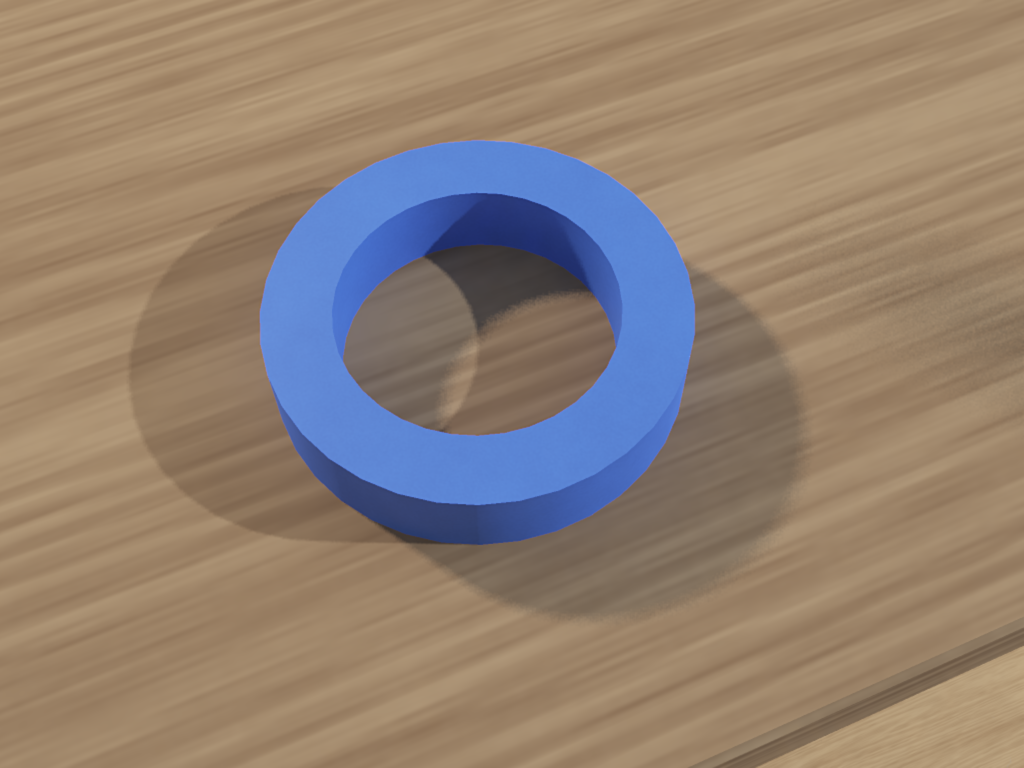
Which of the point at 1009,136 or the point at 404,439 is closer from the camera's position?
the point at 404,439

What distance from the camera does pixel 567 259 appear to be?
37.6 centimetres

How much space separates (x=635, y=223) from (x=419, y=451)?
0.293ft

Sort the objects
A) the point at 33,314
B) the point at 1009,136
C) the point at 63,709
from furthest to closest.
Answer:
the point at 1009,136 > the point at 33,314 > the point at 63,709

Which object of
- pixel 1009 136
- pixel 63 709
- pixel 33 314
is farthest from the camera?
pixel 1009 136

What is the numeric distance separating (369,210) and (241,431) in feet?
0.228

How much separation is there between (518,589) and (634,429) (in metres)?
0.050

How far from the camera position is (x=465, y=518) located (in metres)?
0.324

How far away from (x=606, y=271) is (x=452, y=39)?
11.5 cm

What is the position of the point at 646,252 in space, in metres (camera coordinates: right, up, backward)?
(0.036, 0.035, -0.354)

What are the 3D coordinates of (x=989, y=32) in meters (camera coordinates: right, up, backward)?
(0.154, 0.113, -0.427)

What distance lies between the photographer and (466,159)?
371mm

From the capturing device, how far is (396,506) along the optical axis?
0.326 metres

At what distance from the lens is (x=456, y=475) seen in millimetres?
321

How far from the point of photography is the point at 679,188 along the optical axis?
39.6cm

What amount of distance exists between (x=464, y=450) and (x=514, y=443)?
1.2cm

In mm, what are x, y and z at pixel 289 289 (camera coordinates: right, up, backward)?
(-59, 25, -349)

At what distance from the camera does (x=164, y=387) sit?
362 mm

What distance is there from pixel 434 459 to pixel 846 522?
0.108 metres

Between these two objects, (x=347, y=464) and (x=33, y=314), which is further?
(x=33, y=314)

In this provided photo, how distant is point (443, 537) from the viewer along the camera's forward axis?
33.6cm

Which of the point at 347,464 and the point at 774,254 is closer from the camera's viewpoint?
the point at 347,464

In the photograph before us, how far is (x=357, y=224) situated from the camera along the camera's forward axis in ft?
1.181
